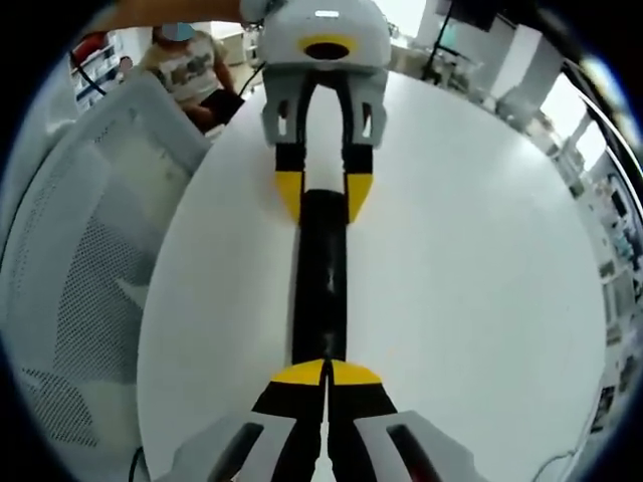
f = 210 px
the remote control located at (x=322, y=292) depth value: 14.6 centimetres
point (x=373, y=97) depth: 11.9 centimetres
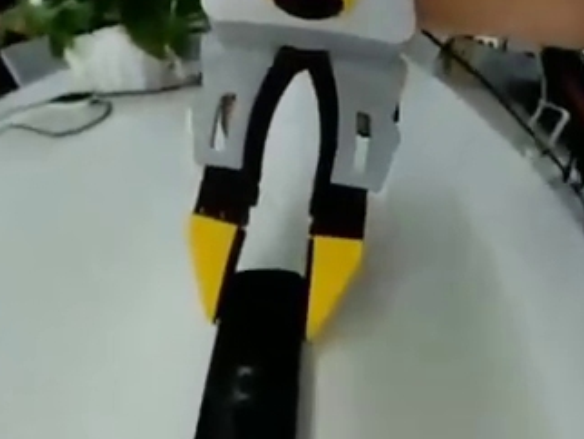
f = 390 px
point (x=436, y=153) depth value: 39.5 centimetres
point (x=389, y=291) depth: 21.5 centimetres
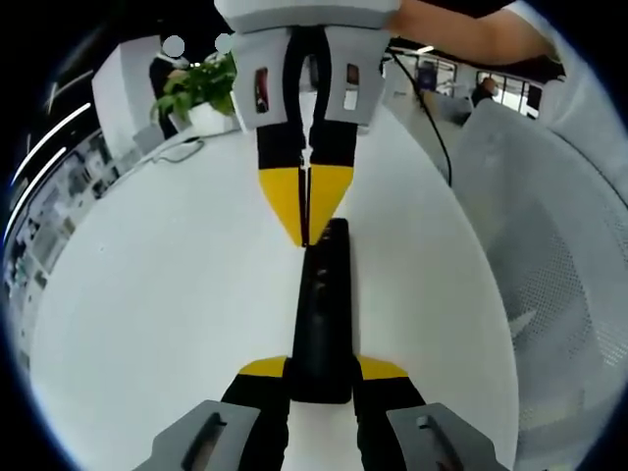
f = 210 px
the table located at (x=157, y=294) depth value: 15.9 centimetres
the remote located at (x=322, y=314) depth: 13.1 centimetres
